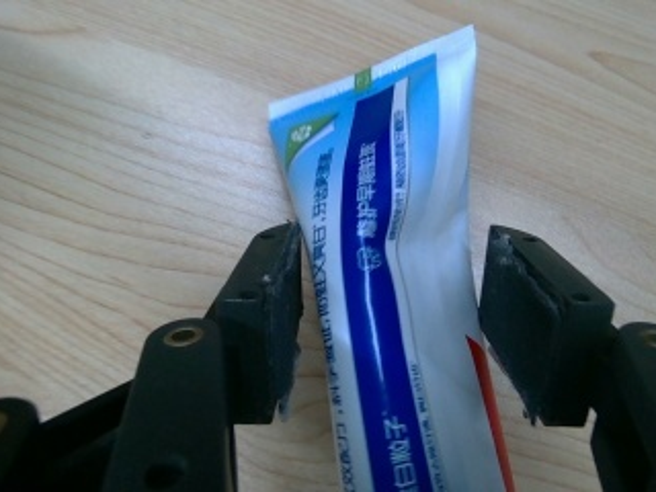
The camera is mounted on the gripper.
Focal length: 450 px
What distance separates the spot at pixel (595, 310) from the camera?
0.067 metres

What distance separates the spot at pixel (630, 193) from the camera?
0.132 metres

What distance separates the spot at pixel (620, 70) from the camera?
0.144 metres

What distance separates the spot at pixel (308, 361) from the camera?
0.116 metres

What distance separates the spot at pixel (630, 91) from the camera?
0.142 metres

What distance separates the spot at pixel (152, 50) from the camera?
0.140 metres

